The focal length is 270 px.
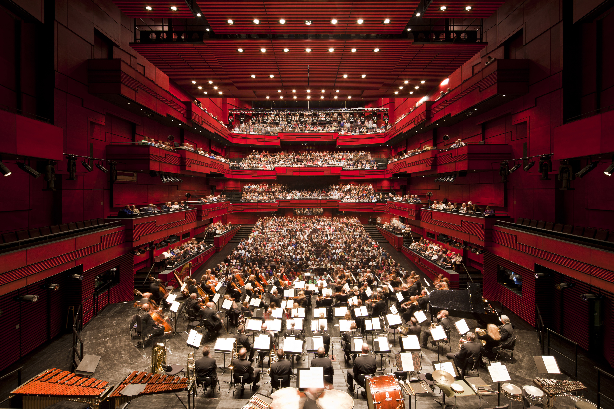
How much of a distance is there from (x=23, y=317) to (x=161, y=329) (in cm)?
404

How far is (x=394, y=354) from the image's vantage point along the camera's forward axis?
7.24 meters

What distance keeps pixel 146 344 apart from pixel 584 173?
13.9 meters

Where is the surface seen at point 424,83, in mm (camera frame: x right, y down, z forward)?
(7598, -7860, 17234)

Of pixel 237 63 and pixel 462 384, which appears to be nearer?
pixel 462 384

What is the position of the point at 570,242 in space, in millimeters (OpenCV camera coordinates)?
(7700, 1103, 7754)

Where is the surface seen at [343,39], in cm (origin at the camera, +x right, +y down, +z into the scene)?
(161, -739, 1188)

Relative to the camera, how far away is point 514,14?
11664 mm

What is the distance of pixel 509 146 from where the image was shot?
40.6 feet

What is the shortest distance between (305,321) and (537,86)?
13050 millimetres

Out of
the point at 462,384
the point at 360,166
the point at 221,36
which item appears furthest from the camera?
the point at 360,166

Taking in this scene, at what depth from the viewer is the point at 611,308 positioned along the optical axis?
7691 millimetres

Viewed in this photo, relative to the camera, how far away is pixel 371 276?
12672mm

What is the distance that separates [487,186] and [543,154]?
481 cm

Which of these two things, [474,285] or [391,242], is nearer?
[474,285]

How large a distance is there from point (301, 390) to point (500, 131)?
14764 mm

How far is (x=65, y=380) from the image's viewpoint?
19.6 feet

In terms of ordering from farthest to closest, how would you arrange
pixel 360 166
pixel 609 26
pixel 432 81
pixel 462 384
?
pixel 360 166 → pixel 432 81 → pixel 609 26 → pixel 462 384

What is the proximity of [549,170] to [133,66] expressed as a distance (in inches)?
781

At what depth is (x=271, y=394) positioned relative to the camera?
5.52 m

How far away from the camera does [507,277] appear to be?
39.3ft

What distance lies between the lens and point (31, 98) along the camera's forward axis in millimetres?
9602

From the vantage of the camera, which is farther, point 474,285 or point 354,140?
point 354,140
